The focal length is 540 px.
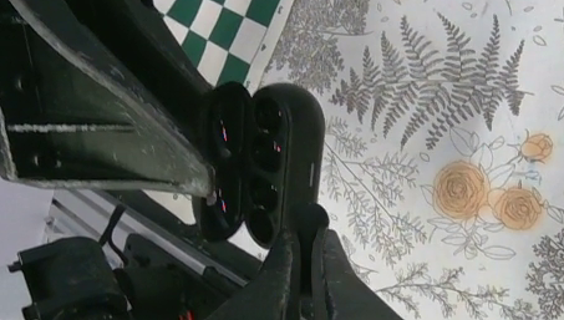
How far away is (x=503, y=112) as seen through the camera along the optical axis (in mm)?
344

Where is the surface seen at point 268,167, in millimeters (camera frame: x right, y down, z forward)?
(-5, 3, 202)

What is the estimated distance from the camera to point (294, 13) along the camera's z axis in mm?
485

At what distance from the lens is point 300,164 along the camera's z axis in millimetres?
198

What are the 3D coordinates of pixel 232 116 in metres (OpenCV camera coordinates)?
(-0.018, -0.016, 0.200)

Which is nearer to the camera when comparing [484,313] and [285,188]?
[285,188]

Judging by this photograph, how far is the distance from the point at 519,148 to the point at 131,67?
0.240 m

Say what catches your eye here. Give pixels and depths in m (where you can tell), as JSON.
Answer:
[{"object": "tiny black rounded earbud", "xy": [309, 218]}, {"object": "case", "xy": [259, 163], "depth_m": 0.203}]

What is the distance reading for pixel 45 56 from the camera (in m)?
0.204

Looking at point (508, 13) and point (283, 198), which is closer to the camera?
point (283, 198)

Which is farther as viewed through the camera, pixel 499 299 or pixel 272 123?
pixel 499 299

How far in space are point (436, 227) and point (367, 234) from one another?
0.185ft

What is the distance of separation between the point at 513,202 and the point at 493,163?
2.9cm

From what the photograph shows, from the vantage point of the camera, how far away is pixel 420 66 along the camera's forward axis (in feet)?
1.283

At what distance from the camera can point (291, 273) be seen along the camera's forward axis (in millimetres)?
109

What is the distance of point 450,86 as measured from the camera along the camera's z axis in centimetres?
37.2

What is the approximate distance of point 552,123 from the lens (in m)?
0.322

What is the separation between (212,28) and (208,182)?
392 millimetres
